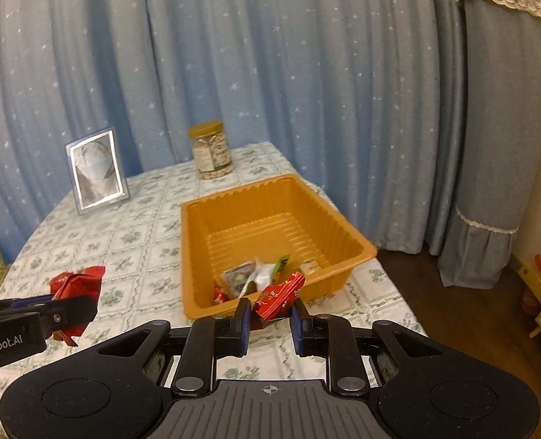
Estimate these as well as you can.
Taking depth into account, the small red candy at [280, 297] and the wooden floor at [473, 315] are 138.1 cm apart.
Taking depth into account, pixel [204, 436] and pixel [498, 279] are 160.5 cm apart.
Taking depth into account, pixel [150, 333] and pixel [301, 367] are 21.9 cm apart.
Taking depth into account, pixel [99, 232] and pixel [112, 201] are 13.3 cm apart.
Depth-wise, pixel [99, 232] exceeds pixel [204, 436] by 53.2 cm.
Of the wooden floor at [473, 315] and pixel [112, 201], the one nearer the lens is pixel [112, 201].
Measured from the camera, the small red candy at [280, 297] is 12.9 cm away.
